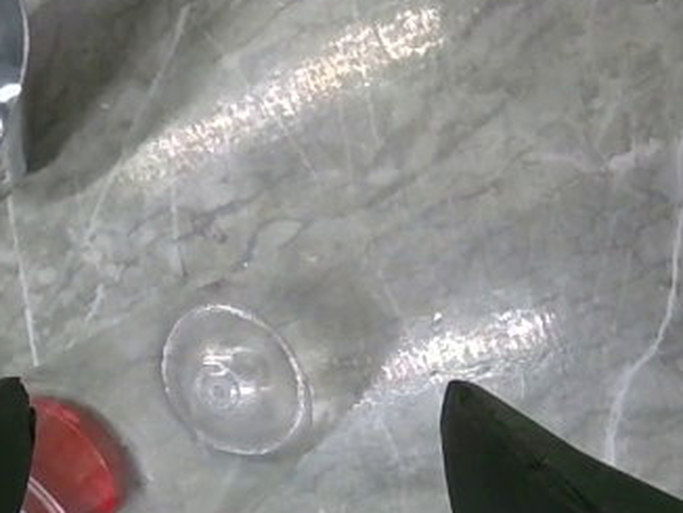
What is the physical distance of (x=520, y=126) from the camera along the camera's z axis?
230mm

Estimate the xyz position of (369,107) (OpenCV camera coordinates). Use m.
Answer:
(0.008, -0.043, 0.244)

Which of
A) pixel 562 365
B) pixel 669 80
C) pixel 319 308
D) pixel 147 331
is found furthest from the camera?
pixel 147 331

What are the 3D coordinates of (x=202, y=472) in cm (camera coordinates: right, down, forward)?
(-5.2, 8.1, 30.3)

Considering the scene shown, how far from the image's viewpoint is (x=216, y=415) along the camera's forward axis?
29.4cm

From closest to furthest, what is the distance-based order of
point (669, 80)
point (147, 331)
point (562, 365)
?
point (669, 80)
point (562, 365)
point (147, 331)

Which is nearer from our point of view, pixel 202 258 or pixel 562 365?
pixel 562 365

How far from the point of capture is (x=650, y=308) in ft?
0.753

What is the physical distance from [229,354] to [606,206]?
0.435ft

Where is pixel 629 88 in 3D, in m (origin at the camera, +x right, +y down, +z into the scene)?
(0.072, -0.042, 0.218)

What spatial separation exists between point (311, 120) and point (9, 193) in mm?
120

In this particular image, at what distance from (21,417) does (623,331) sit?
0.537 feet

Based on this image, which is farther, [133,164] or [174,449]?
[174,449]

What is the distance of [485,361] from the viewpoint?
25.1 centimetres

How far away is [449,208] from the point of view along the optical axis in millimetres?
243

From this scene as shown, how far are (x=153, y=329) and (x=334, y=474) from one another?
0.271 feet

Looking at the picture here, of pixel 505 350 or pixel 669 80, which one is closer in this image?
pixel 669 80

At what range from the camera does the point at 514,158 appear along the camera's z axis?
0.763 ft

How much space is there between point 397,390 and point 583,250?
2.87 inches

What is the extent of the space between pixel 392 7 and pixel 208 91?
0.214ft

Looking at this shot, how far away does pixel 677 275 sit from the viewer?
8.83 inches

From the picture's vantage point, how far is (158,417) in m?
0.306

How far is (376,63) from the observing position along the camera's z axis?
0.788 ft
